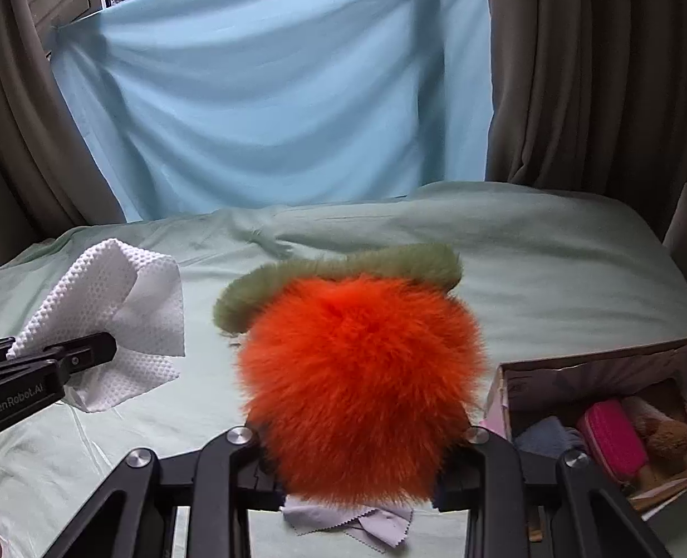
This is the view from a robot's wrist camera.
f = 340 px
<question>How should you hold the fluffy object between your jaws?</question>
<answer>Gently but securely, without crushing it</answer>
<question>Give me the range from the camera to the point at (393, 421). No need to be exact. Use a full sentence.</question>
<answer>Along the camera's viewing axis, the point at (393, 421) is 71 mm out.</answer>
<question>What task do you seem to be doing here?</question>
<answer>Tidying items on a bed, perhaps into a box</answer>
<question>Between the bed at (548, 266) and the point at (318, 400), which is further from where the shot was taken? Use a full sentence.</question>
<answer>Of the point at (318, 400) and the bed at (548, 266), the more distant from the viewpoint is the bed at (548, 266).</answer>
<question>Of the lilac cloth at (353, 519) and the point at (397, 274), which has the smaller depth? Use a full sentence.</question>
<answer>Of the lilac cloth at (353, 519) and the point at (397, 274), the shallower in depth is the point at (397, 274).</answer>
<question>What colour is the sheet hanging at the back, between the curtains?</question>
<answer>Light blue</answer>
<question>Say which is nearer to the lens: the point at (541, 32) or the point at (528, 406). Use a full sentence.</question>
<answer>In the depth comparison of the point at (541, 32) and the point at (528, 406), the closer one is the point at (528, 406).</answer>
